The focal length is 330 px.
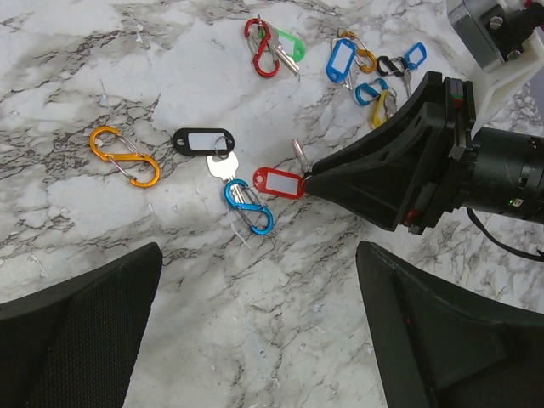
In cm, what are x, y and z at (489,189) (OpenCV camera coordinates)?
(13.7, -1.2, 21.2)

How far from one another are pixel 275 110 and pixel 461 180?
6.37 inches

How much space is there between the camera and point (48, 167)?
208 mm

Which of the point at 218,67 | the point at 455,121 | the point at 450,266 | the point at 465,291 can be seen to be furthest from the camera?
the point at 450,266

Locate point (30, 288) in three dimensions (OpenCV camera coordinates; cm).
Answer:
(-14.6, 4.8, 19.6)

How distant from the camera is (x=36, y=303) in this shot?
0.261 ft

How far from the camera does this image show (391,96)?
365mm

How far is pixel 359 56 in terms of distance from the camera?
0.35 m

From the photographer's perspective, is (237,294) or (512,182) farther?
(237,294)

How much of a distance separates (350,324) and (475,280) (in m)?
0.20

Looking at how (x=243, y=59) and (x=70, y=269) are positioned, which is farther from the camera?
(x=243, y=59)

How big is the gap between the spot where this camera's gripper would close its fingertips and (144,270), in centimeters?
4.8

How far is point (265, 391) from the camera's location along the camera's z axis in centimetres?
25.8

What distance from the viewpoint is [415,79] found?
1.301 ft

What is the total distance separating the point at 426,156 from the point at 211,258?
0.539ft

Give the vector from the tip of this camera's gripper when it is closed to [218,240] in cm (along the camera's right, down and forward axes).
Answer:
(-3.6, 0.6, 10.6)

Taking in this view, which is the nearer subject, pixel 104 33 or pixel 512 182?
pixel 512 182

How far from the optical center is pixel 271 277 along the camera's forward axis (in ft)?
0.90

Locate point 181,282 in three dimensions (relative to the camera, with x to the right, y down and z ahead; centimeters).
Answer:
(-6.7, 5.3, 23.8)

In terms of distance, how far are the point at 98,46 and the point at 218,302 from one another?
0.20m

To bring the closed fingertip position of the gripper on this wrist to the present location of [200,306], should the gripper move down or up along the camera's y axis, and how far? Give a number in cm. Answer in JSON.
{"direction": "down", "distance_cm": 5.3}

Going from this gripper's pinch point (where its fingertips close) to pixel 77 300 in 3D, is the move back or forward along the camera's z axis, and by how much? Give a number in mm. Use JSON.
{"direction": "back", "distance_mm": 65}

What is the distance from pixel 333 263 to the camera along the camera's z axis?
304 mm

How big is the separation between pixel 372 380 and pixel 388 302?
24.5cm

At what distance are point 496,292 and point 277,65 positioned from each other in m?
0.39

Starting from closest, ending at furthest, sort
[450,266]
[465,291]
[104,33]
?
[465,291], [104,33], [450,266]

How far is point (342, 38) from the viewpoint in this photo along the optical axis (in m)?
0.34
